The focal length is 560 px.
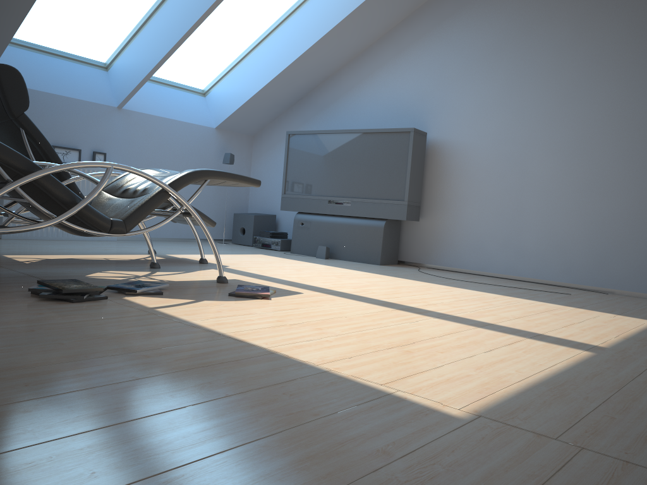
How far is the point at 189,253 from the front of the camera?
550 centimetres

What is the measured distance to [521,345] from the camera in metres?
2.38

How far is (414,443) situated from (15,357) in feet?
3.86

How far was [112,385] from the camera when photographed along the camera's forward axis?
4.78 ft

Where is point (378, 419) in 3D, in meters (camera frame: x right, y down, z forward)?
(0.14, 0.43, 1.37)

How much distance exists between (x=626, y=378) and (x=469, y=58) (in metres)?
4.52

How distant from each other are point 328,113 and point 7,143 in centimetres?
401

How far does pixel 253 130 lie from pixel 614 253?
4796 millimetres

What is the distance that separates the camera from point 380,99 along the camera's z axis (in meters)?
6.50

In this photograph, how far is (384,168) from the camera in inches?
234

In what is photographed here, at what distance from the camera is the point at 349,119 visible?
6779 mm

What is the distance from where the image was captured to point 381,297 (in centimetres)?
349

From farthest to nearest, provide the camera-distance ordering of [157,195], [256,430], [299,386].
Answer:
[157,195] > [299,386] > [256,430]

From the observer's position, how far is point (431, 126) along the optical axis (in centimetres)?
605

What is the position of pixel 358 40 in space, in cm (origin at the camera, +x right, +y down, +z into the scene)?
(40, -232, 644)

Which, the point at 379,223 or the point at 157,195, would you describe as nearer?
the point at 157,195

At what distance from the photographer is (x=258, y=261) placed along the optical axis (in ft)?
17.1

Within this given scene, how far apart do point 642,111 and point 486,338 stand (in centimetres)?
339

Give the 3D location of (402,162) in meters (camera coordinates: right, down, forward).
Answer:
(0.82, -0.83, 5.81)

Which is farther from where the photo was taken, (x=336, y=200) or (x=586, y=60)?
(x=336, y=200)

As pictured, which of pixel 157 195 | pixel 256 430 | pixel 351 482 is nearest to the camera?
pixel 351 482

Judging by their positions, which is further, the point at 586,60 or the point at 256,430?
the point at 586,60

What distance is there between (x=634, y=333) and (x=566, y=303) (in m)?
1.05
